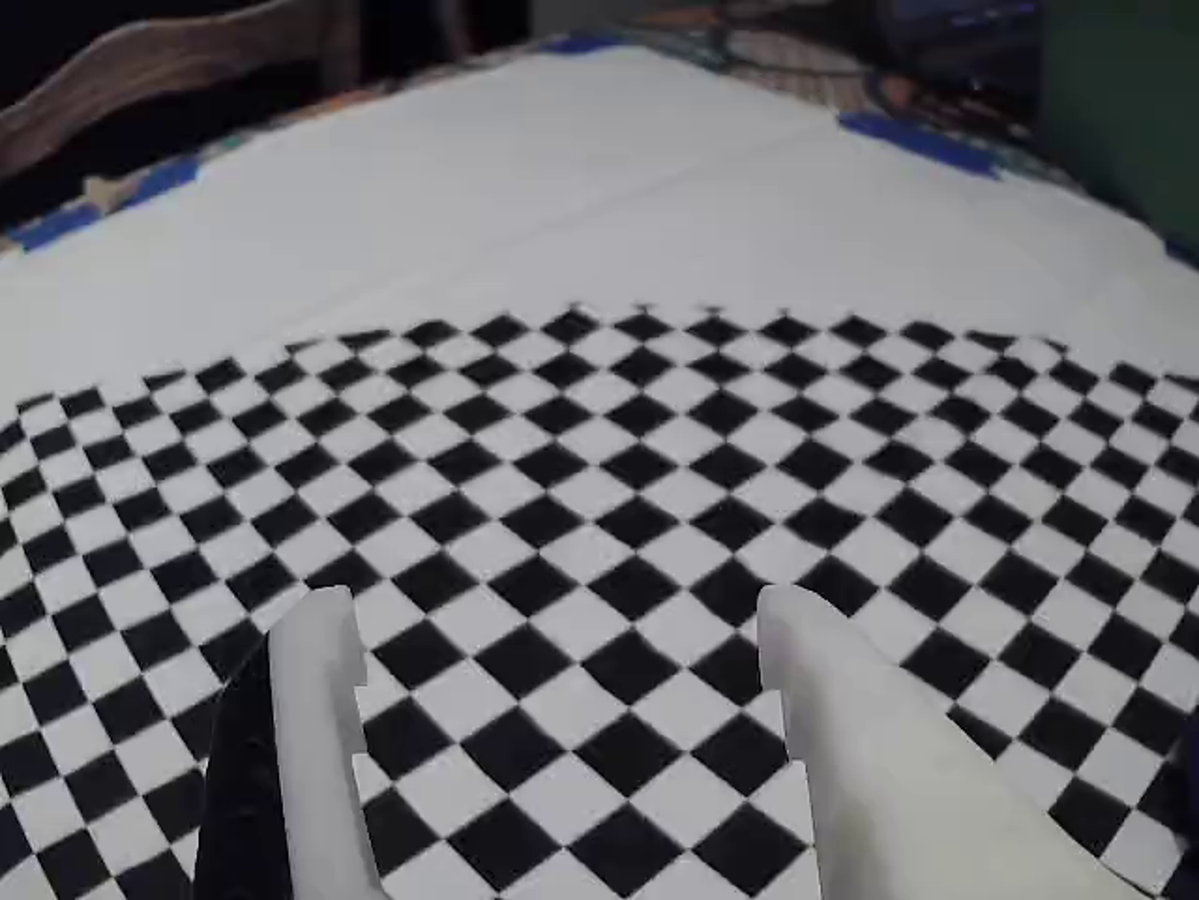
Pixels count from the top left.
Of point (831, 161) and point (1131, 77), point (831, 161) is lower.
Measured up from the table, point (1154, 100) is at 0.073 m.
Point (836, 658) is 0.131 m above the table.
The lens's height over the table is 0.206 m.
